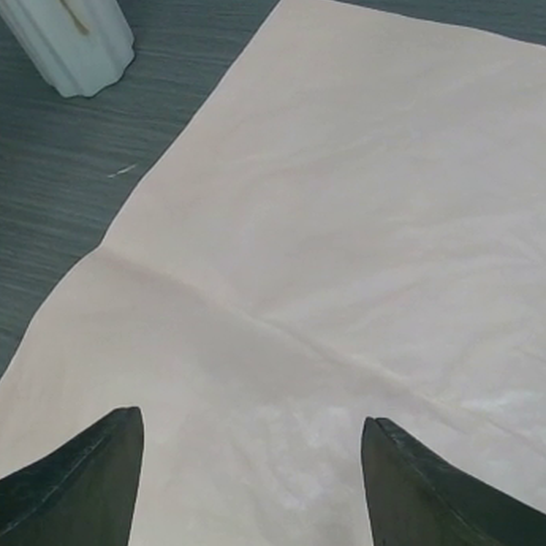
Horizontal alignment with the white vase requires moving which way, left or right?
Left
